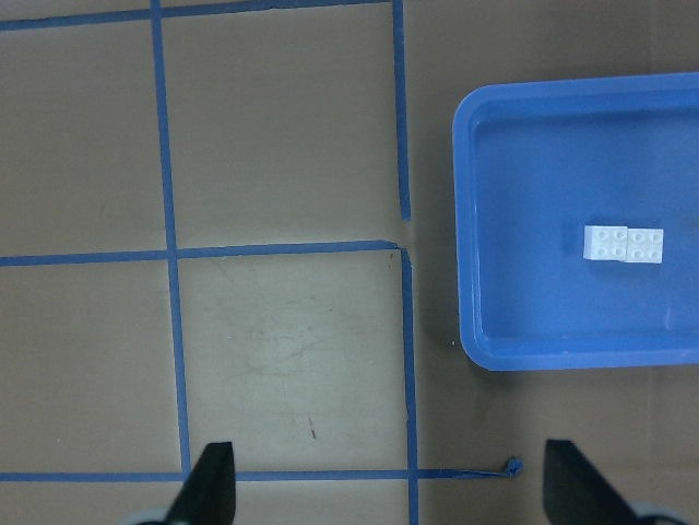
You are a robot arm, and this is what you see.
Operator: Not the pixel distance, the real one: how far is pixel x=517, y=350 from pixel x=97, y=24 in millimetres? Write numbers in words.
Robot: Five hundred thirty millimetres.
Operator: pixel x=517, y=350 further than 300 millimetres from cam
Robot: Yes.
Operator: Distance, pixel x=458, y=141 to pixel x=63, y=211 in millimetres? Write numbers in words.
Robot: Four hundred eight millimetres.
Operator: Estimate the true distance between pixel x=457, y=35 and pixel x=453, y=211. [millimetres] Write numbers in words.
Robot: One hundred sixty-nine millimetres.
